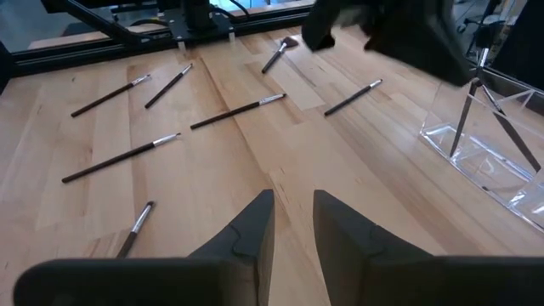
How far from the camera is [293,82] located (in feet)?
1.482

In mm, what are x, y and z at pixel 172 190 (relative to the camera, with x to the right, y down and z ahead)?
(-104, 38, 296)

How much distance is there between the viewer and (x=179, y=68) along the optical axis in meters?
0.499

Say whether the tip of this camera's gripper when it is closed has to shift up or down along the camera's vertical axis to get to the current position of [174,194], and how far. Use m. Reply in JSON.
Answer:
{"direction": "down", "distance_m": 0.023}

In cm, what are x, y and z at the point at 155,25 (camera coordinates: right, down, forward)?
(-26.4, -30.2, 63.7)

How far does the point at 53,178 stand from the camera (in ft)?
1.029

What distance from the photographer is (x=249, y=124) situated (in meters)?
0.376

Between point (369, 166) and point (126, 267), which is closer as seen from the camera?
point (126, 267)

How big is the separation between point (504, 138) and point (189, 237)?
0.391m

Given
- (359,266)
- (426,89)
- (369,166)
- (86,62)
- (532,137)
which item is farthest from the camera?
(86,62)

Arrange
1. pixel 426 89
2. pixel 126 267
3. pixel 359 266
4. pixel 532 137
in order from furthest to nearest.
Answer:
1. pixel 426 89
2. pixel 532 137
3. pixel 359 266
4. pixel 126 267

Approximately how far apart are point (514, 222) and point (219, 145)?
1.036 ft

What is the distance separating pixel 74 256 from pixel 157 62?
1.252 ft

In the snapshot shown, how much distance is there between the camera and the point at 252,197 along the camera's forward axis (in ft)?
0.944

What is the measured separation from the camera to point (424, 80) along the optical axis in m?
0.448

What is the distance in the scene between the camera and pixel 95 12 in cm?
49.6

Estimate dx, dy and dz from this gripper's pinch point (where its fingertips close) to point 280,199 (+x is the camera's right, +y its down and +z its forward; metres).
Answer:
(0.001, 0.027, 0.176)

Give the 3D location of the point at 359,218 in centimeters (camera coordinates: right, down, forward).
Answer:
(2.6, 1.8, 8.0)

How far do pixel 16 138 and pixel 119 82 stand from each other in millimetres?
166

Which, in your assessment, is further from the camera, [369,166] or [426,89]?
[426,89]

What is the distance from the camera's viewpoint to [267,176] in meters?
0.308

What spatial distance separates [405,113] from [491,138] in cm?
10.4

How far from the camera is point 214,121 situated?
0.381 metres

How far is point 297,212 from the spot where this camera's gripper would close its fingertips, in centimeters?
16.9

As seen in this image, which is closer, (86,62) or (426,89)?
(426,89)

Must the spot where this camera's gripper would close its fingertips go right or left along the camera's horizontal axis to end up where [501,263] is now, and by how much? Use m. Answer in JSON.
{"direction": "right", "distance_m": 0.020}

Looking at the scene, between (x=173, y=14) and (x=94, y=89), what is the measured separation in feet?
0.981
